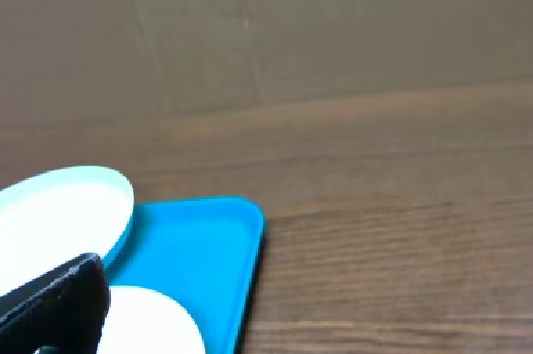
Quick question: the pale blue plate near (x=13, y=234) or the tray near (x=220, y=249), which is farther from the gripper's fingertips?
The pale blue plate.

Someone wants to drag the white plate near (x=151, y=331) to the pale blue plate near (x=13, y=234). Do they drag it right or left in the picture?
Left.

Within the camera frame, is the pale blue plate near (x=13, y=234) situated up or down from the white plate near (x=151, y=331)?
Up.

